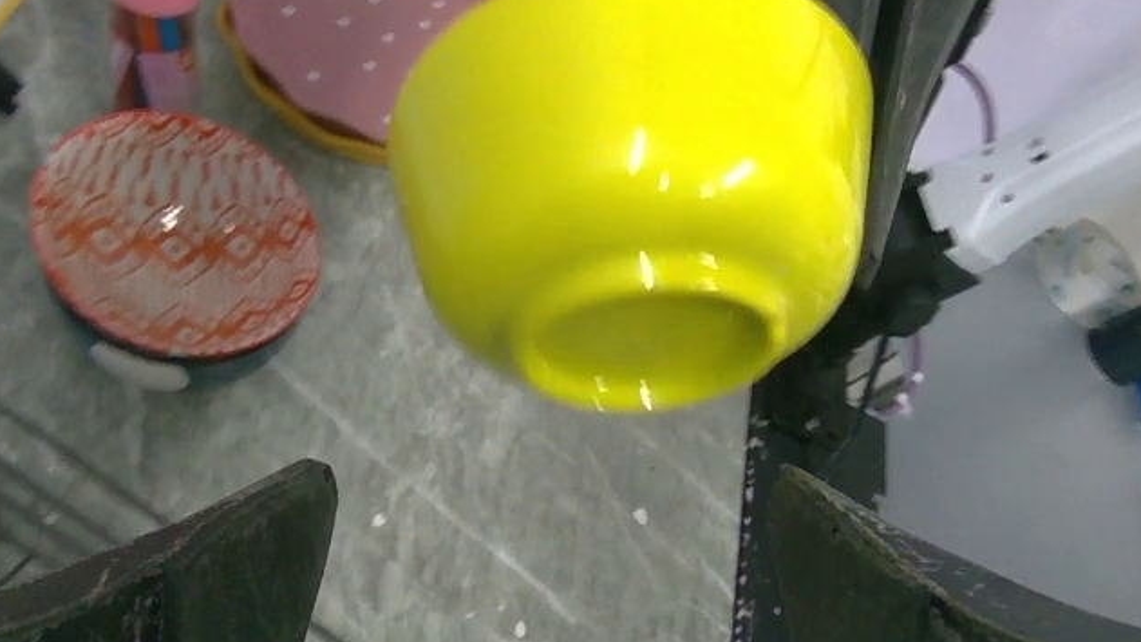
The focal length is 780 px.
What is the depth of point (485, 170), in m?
0.141
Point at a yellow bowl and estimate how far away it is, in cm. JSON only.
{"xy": [631, 114], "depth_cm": 13.3}
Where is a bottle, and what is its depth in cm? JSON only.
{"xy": [158, 20], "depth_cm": 37.0}
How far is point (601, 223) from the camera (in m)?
0.136
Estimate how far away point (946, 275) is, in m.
0.491
